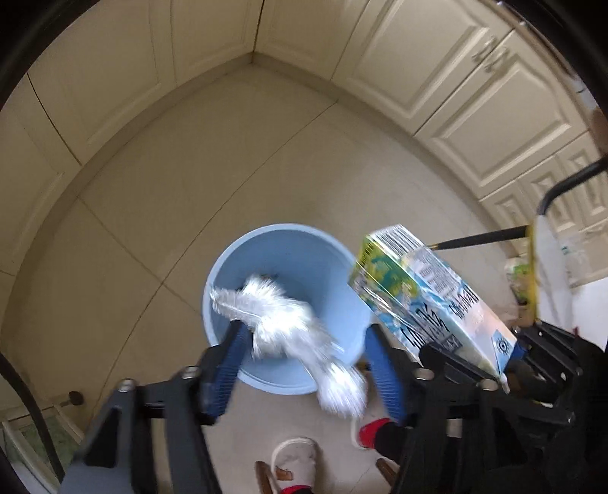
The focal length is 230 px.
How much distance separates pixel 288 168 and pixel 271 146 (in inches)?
3.99

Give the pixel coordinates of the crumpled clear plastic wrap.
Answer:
(288,327)

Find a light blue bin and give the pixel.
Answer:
[304,258]

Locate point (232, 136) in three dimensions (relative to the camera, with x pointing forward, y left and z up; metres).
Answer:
(0.664, 0.234, 0.422)

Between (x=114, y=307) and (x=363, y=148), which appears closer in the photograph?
(x=114, y=307)

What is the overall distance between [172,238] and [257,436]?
54.6 cm

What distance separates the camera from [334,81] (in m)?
0.768

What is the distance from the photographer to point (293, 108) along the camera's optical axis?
753 mm

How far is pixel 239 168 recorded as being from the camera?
0.644m

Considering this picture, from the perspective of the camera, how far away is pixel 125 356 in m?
0.437

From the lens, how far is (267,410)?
480mm

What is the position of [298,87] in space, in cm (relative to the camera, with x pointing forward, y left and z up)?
(79.1, 2.4, 75.4)

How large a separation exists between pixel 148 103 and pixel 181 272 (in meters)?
0.576

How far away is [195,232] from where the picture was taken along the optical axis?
57.2cm

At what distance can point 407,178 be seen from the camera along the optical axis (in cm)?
79.0

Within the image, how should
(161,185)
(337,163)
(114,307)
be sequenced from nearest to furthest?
1. (114,307)
2. (161,185)
3. (337,163)

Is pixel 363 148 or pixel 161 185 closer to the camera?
pixel 161 185

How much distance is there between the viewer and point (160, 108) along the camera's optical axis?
0.566 meters

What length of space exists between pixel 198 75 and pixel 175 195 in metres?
0.498
